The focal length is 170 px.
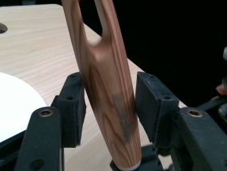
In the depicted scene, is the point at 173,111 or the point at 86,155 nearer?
the point at 173,111

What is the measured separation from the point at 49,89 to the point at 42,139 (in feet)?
0.877

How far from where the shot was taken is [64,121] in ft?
0.263

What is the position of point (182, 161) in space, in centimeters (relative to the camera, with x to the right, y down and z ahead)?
(2.9, 3.2, 7.5)

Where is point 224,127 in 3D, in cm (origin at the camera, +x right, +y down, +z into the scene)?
(8.6, 3.3, 14.0)

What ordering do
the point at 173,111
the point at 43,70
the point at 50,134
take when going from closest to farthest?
the point at 50,134 → the point at 173,111 → the point at 43,70

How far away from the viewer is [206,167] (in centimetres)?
5.4

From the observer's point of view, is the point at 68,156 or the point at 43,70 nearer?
the point at 68,156

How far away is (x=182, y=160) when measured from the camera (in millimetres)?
75

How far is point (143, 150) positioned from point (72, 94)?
90mm

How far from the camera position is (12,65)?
1.024 ft

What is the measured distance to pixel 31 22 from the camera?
1.416 ft

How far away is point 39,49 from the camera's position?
37.3 cm

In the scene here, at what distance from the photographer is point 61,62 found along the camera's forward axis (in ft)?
1.221

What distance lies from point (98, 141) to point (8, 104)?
0.151 metres

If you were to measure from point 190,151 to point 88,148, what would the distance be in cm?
22.1

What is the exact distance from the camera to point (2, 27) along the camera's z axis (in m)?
0.387
